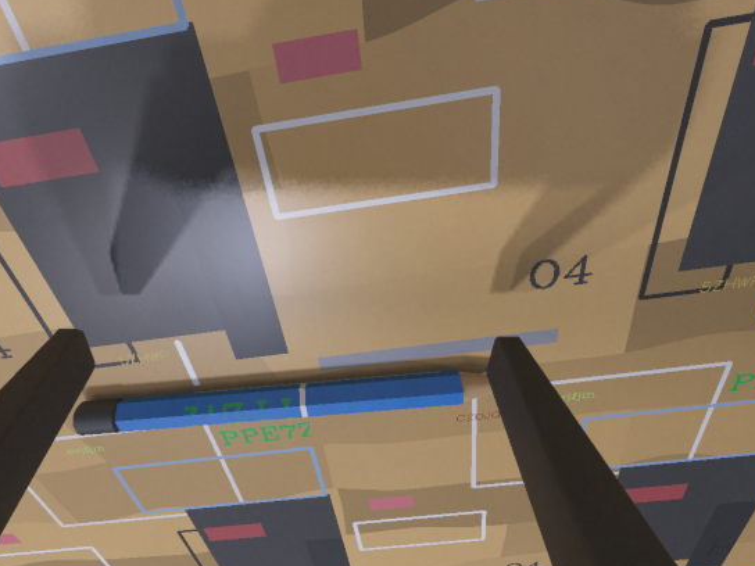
* **closest to fingertips between the point at (739, 114) and the point at (250, 323):** The point at (250, 323)
* **forward distance from the jaw tips along the approach axis to the pencil:** 0.9 centimeters
* **viewer distance to the point at (677, 373):** 14.0 centimeters
